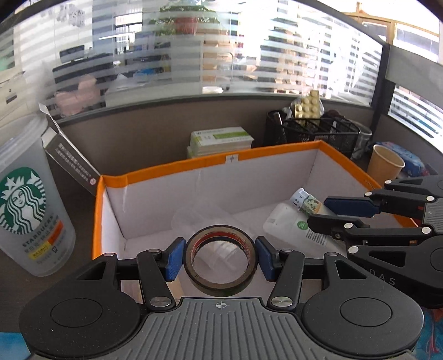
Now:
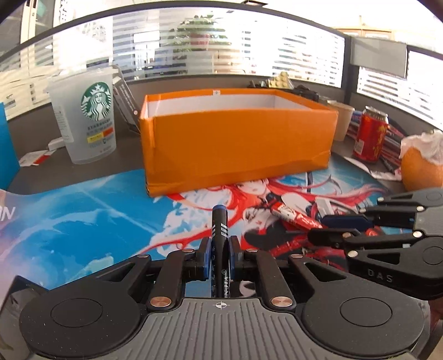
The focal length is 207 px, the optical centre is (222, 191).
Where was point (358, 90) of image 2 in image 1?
[389, 113]
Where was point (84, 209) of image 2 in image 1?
out of view
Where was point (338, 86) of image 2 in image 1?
[368, 104]
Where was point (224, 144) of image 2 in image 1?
out of view
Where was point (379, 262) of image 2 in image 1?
on the gripper
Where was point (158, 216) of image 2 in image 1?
out of view
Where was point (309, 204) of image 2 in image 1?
out of view
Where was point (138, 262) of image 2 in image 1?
on the gripper
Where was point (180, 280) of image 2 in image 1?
on the gripper
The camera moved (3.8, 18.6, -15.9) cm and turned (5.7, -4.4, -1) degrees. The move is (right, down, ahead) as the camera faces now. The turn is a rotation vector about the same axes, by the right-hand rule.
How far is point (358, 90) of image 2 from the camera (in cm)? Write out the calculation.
In image 1: (389, 113)
Lens distortion: too large to triangulate
Depth ≈ 56.5 cm
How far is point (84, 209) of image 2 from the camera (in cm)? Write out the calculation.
In image 1: out of view, so can't triangulate
Depth ≈ 23.1 cm
